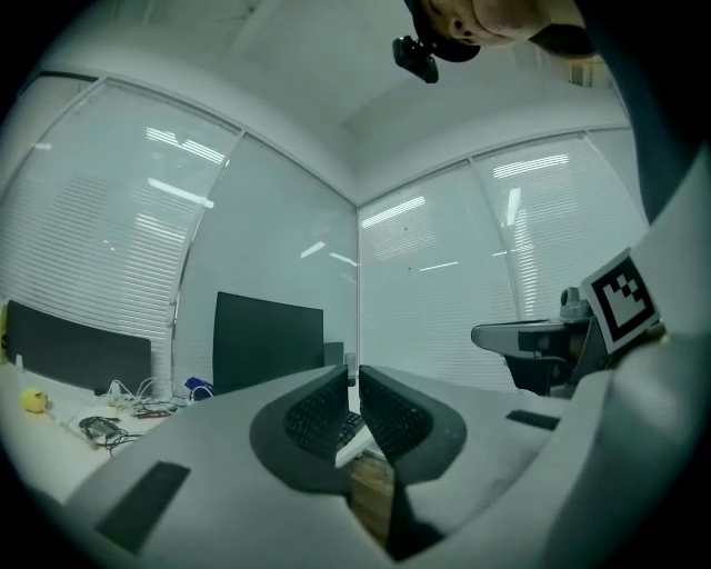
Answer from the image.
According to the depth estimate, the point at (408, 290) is 1.19 m from the camera.
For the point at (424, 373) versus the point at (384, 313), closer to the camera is the point at (424, 373).
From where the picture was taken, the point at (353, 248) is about 1.53 m away.
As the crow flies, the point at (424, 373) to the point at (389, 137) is 2.43 m.
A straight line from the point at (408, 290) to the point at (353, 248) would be 0.65 m long.
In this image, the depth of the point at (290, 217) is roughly 1.06 m.
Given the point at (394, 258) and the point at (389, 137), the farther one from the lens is the point at (389, 137).
